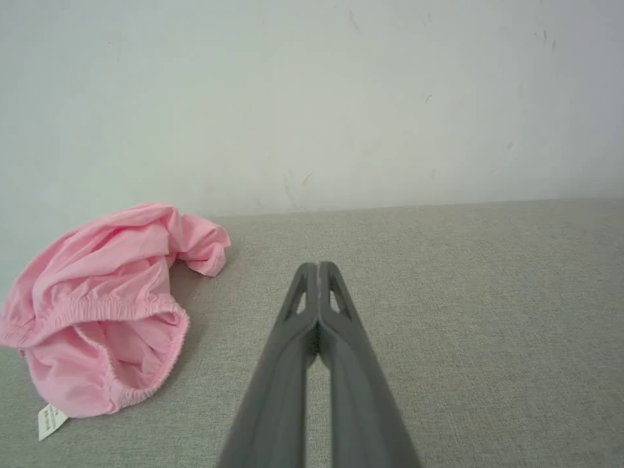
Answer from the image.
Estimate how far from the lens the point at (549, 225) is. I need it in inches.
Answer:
Roughly 14.4 inches.
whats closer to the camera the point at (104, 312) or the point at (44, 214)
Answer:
The point at (104, 312).
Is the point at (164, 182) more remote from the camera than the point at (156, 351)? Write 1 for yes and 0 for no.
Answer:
1
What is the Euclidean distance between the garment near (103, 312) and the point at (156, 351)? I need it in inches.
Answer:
Roughly 2.1 inches.
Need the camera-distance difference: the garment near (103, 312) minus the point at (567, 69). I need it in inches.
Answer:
Roughly -8.2 inches.
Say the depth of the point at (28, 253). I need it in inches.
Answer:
Roughly 27.4 inches.
